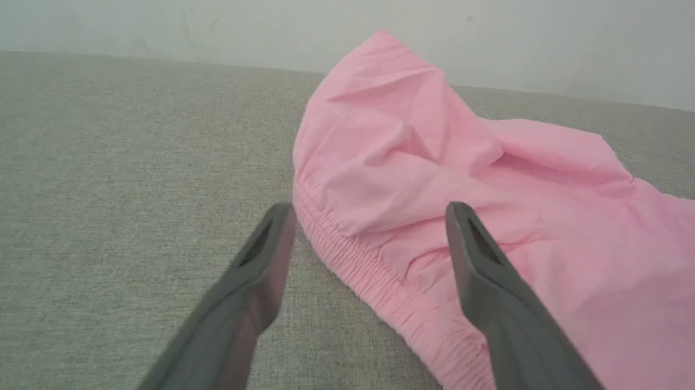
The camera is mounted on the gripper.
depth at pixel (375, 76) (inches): 8.7
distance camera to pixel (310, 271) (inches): 7.7
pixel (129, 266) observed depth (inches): 7.4
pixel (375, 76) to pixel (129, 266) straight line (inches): 6.4
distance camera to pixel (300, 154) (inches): 7.9
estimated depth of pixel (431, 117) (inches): 8.8
